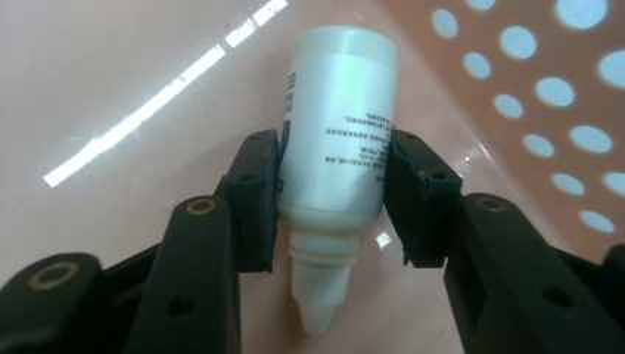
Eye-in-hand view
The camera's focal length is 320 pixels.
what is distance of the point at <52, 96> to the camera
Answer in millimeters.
Approximately 101 mm
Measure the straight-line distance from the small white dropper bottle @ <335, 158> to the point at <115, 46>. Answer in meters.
Approximately 0.081 m
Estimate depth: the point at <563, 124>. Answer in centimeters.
Approximately 8.2 cm
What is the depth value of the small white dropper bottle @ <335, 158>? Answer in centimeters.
Approximately 8.2 cm
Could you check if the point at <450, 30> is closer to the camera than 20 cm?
Yes
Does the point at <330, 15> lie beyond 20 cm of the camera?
No
